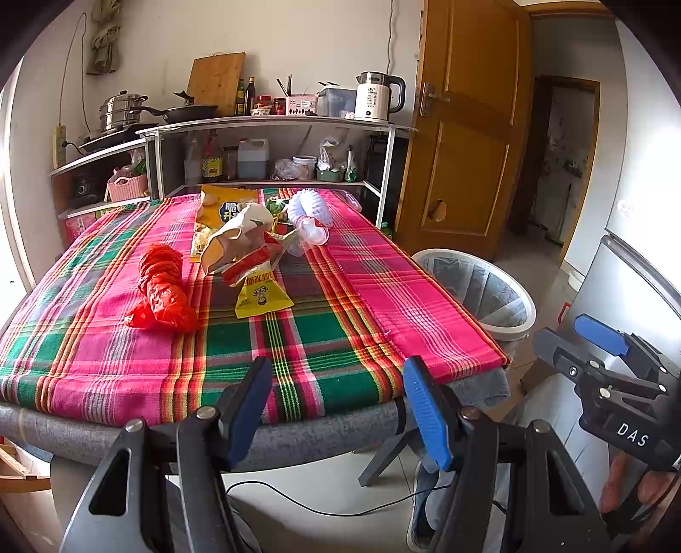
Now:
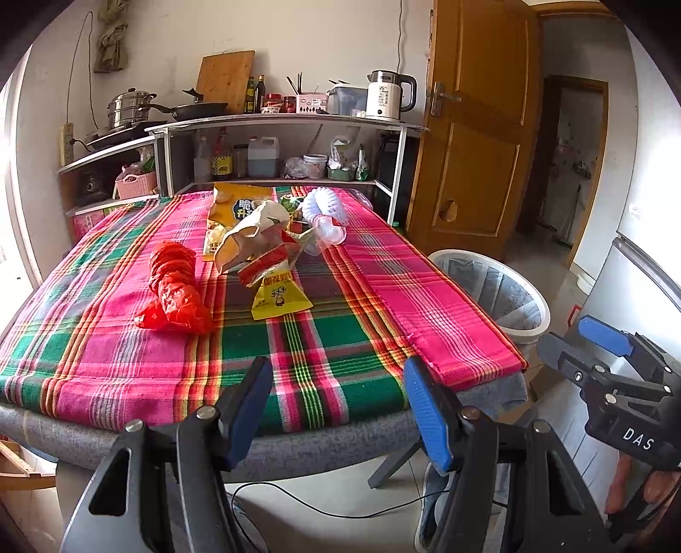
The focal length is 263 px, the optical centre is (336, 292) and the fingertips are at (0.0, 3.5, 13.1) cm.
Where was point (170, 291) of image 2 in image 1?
[157, 291]
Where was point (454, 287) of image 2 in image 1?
[435, 285]
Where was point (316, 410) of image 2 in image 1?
[292, 403]
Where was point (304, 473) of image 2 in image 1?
[283, 465]
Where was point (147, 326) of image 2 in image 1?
[136, 325]
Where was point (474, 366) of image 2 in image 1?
[451, 362]
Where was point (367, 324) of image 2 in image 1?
[346, 322]
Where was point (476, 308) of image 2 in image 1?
[457, 305]
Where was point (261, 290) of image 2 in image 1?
[244, 290]
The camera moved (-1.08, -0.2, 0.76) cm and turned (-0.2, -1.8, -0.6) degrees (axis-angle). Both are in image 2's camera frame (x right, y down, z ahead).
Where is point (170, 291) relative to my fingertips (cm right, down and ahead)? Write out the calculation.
In image 1: (157, 291)
Lens distortion: too large to triangulate
Depth by eye ≈ 17.4 cm
Right of the camera ≈ -12.9 cm
Down from the camera ≈ -0.1 cm
Offset = (right, down, depth) − fingertips = (-12.9, -0.1, 17.4) − (0.0, 3.5, 13.1) = (-12.9, -3.6, 4.3) cm
Would closing now pinch that exact spot? no
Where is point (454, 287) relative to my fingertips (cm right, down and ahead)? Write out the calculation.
In image 1: (435, 285)
Lens distortion: small
Without the rotation = (435, 285) rotated by (0.2, 1.8, 0.6) degrees = (445, 285)
Disparity in x = 445 − 454 = -9 px, too small to triangulate
Depth by eye ≈ 28.1 cm
Right of the camera ≈ 13.6 cm
Down from the camera ≈ -0.6 cm
Offset = (right, down, depth) − fingertips = (13.6, -0.6, 28.1) − (0.0, 3.5, 13.1) = (13.6, -4.1, 15.0) cm
Would closing now pinch that exact spot? no
